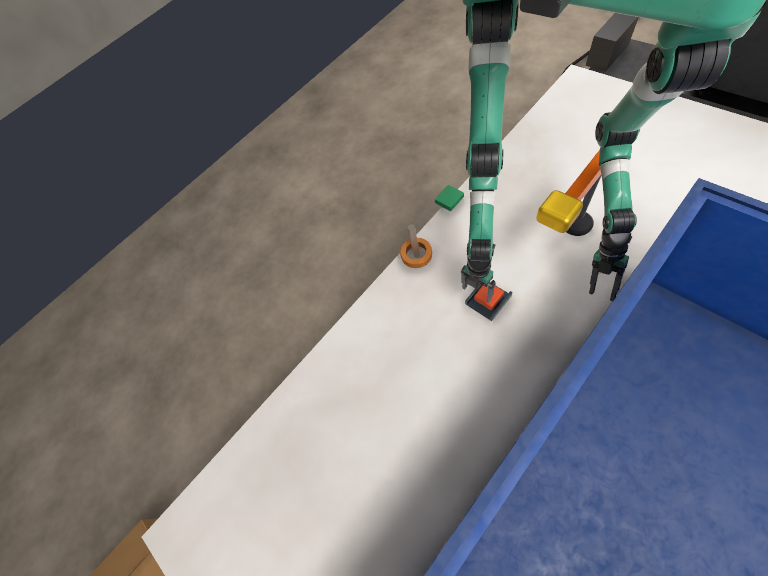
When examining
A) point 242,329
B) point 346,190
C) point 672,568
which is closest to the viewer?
point 672,568

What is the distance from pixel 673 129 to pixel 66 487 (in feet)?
11.14

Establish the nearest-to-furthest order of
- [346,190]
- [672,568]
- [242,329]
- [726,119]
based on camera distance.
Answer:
[672,568] → [726,119] → [242,329] → [346,190]

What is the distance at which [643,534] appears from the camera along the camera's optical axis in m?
0.97

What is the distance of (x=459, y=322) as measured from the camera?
52.93 inches

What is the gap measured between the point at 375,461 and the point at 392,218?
170.3cm

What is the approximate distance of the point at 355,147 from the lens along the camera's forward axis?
2945 mm

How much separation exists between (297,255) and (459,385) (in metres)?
1.64

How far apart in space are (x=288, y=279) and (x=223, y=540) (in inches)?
61.71

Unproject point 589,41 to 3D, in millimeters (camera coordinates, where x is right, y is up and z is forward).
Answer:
(1581, 1896, 3019)

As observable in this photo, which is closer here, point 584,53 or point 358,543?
point 358,543

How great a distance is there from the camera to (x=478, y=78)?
91.2 cm

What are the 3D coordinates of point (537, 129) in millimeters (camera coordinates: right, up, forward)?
(656, 678, 1678)

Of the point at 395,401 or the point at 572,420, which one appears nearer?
the point at 572,420

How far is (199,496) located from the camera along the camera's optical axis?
4.050ft

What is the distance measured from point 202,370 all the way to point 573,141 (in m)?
2.26

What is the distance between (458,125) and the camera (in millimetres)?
2859

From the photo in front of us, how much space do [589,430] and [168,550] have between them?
1.29 metres

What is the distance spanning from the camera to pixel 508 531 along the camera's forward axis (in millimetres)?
1026

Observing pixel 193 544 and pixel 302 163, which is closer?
pixel 193 544

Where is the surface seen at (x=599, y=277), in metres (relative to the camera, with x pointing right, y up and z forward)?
(0.730, 0.036, 1.329)

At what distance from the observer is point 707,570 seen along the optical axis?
3.029 ft

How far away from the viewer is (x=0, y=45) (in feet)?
12.43
